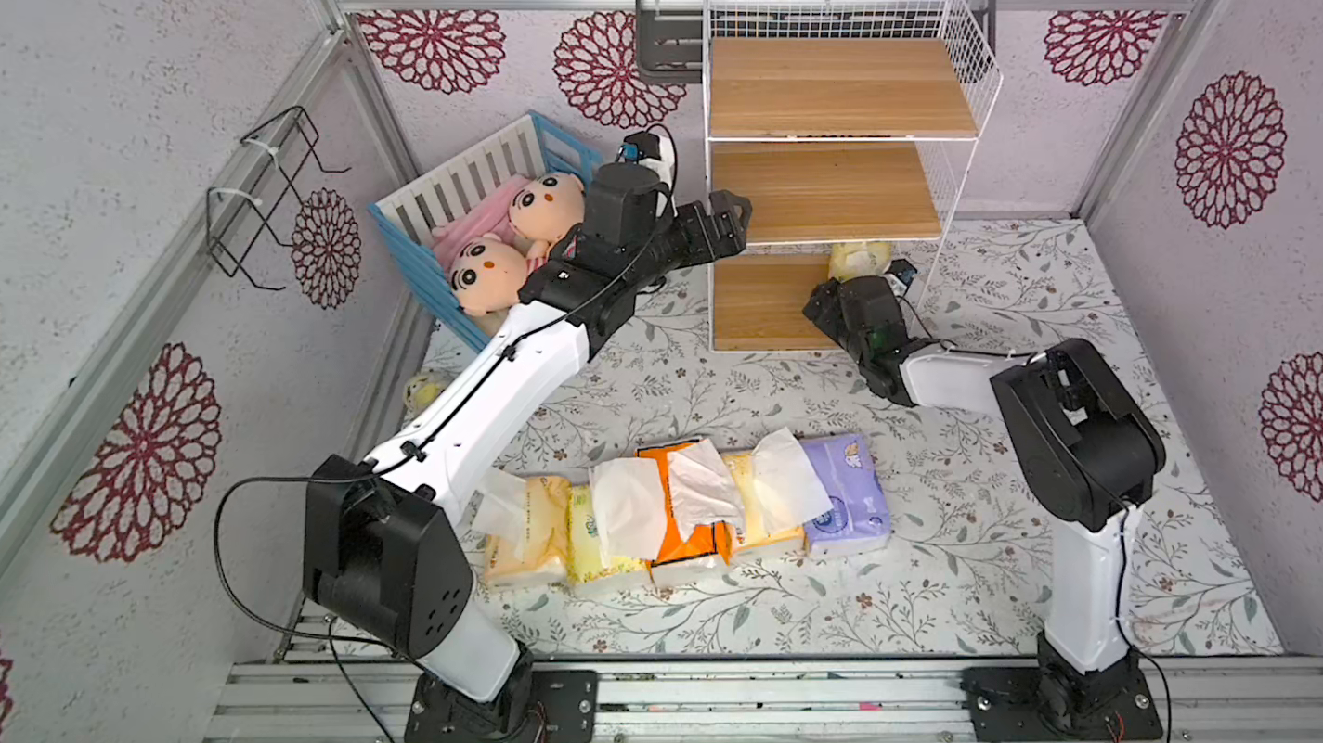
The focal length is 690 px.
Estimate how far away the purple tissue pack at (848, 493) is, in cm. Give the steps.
Actual size ≈ 14.3 cm
Endpoints: (848, 434), (848, 552)
Size in the image = 552 - 434 = 118 px
Distance from the camera = focal length · actual size / size in the image = 690 · 14.3 / 118 = 83.6 cm
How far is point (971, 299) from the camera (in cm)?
113.3
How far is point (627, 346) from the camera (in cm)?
106.7
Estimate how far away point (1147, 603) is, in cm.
82.9
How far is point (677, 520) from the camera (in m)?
0.802
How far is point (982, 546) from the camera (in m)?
0.875
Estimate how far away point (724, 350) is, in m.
1.059
